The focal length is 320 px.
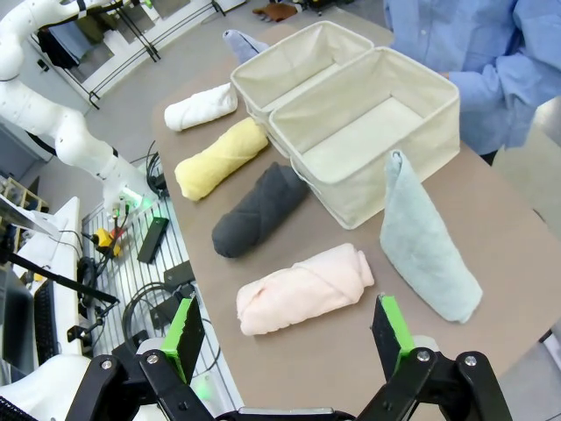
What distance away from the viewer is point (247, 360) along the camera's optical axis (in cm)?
50.6

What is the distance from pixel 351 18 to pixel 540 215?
2275 millimetres

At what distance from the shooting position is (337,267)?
1.471 ft

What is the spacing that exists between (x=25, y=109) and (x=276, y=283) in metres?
0.814

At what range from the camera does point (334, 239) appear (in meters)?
0.555

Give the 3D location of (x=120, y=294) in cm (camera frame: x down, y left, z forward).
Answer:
(23.9, 50.3, 89.1)

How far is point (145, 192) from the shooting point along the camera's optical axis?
3.353 ft

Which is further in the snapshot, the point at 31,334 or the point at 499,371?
the point at 31,334

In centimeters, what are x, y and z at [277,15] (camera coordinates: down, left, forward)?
(-215.0, 3.9, 291.0)

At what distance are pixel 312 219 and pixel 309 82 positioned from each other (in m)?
0.402

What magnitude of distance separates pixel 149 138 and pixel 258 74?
7.518 ft

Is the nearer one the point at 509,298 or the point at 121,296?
the point at 509,298

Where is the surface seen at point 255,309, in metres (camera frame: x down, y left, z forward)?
(0.138, 0.039, 0.466)

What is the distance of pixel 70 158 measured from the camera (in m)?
0.757

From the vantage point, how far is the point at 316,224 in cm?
58.1

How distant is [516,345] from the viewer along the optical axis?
1.159 ft

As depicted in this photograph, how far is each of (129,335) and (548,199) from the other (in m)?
1.849

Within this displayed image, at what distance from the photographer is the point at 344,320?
1.579 feet

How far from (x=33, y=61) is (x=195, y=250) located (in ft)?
13.761

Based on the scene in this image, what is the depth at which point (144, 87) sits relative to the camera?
3.328 meters

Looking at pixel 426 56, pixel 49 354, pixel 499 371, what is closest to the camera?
pixel 499 371

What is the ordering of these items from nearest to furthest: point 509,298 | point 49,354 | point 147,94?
point 509,298, point 49,354, point 147,94

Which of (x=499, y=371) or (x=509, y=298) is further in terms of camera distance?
(x=509, y=298)
